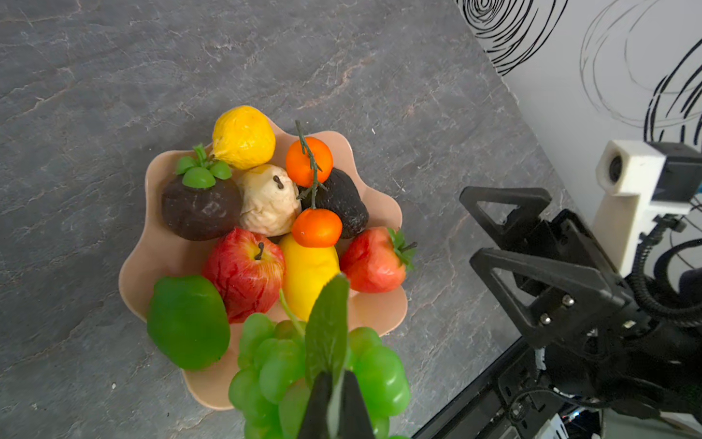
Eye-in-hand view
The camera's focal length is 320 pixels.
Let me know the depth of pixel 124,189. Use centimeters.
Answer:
About 30.6 centimeters.
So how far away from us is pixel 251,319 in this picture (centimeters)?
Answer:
Its depth is about 18.2 centimeters.
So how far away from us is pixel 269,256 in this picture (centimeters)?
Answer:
Depth: 27.5 centimeters.
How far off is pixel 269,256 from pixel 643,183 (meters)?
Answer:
Roughly 0.273 meters.
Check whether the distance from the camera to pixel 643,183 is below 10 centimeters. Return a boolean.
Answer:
false
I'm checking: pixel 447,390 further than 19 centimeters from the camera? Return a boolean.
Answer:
true
